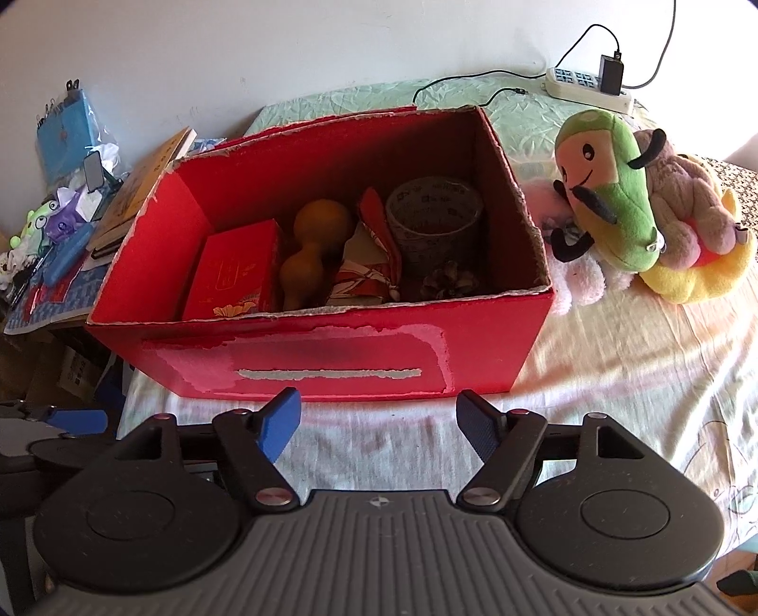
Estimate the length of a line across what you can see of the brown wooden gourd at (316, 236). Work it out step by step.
Physical span ≈ 9.6 cm
Edges: (283, 293), (337, 202)
Span in pixels = √((337 − 283)² + (293 − 202)²) = 106 px
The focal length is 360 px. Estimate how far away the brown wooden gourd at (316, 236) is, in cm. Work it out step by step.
Depth = focal length × physical span / span in pixels = 360 × 9.6 / 106 = 32.6 cm
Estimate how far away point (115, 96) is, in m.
0.536
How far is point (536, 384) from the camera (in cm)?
25.0
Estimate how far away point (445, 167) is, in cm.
29.7
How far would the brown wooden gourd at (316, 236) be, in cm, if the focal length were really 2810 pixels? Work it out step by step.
Depth = focal length × physical span / span in pixels = 2810 × 9.6 / 106 = 254.5 cm
